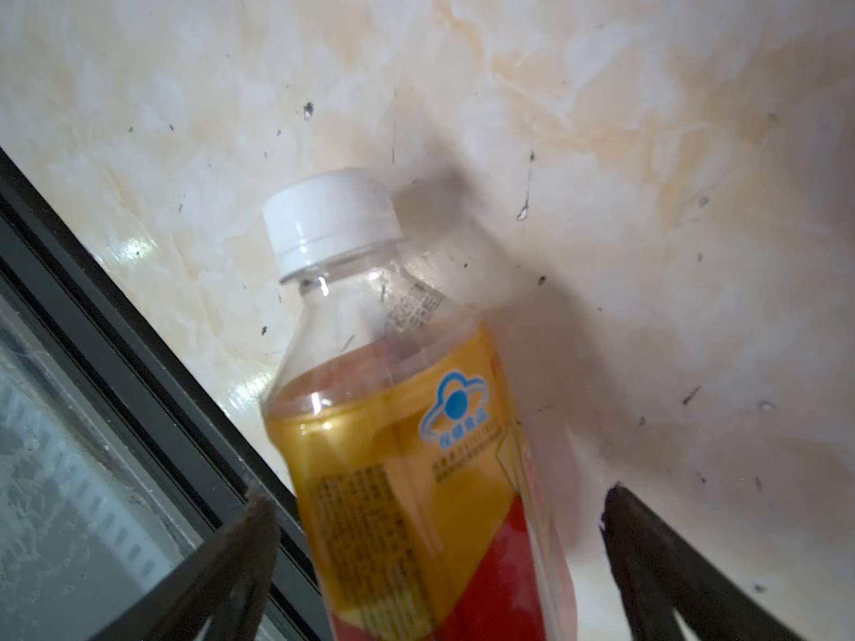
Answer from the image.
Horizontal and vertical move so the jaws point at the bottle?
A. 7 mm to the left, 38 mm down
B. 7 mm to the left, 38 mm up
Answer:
B. 7 mm to the left, 38 mm up
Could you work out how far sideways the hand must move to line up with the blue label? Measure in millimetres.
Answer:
4 mm to the right
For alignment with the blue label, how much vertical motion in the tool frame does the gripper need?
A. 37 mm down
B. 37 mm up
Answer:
B. 37 mm up
